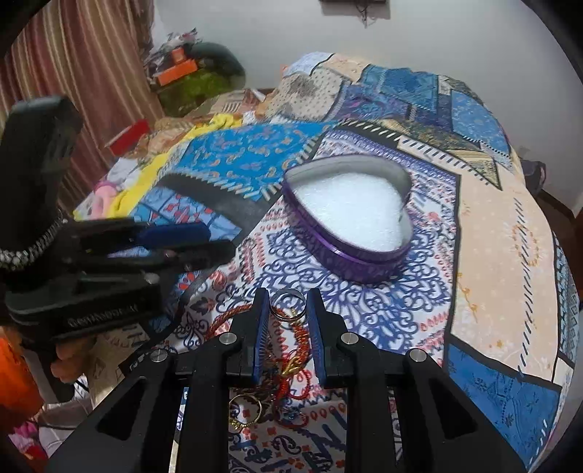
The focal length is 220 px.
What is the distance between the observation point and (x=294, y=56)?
114.7cm

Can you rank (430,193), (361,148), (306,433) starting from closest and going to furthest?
(306,433), (430,193), (361,148)

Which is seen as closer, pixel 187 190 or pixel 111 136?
pixel 187 190

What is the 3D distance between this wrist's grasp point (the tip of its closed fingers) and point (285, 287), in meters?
0.015

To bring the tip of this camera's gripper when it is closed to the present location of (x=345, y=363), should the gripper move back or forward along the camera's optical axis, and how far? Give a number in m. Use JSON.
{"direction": "back", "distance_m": 0.062}

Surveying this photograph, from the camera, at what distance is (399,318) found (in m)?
0.113

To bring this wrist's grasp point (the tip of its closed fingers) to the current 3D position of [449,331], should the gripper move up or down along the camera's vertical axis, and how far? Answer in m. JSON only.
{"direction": "down", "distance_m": 0.018}

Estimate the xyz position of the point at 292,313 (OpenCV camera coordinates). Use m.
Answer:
(0.005, 0.044, 0.131)

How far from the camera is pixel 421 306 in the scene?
114 millimetres

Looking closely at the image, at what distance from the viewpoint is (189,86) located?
3.861 ft

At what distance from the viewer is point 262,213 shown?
196 millimetres

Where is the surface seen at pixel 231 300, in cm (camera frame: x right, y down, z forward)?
(-3.6, 4.1, 14.8)

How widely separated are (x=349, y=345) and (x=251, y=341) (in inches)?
1.42

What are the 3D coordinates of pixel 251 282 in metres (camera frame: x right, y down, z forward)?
(-0.023, 0.029, 0.153)

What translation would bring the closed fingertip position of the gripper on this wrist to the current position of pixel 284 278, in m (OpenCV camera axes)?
(-0.001, -0.012, 0.018)

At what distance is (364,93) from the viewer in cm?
48.2

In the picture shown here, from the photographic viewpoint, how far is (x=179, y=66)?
1038 millimetres

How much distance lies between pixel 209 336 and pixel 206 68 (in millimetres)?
1745

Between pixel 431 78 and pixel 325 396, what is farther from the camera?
pixel 431 78

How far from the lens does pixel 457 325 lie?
10.4 cm

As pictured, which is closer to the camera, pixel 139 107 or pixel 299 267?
pixel 299 267

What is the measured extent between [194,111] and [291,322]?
1.293 meters

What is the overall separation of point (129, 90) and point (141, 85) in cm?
11.0

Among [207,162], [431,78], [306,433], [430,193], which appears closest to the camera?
[306,433]

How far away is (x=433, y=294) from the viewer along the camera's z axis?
0.117 metres

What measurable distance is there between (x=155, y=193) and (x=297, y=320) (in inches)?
8.19
